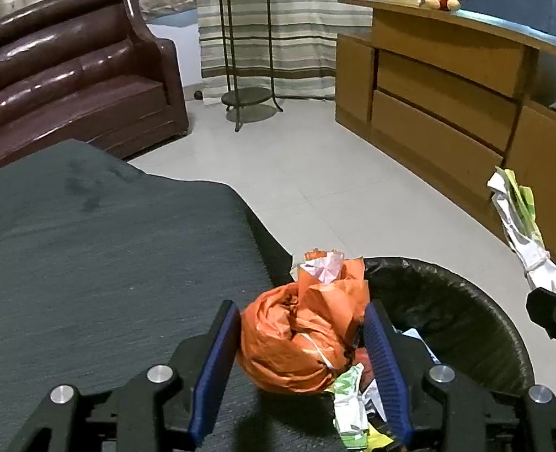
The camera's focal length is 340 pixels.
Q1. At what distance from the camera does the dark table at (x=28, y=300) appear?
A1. Maybe 18.1 cm.

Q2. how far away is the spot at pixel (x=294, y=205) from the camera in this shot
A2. Depth: 120.7 cm.

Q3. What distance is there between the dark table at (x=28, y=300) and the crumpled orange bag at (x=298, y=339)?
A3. Around 19.5 cm.

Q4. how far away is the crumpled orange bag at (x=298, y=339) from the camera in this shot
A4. 10.2 cm from the camera.

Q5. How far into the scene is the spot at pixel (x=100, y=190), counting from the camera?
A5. Its depth is about 33.1 cm.

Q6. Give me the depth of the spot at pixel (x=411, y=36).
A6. The camera is 97.1 cm from the spot at pixel (x=411, y=36).

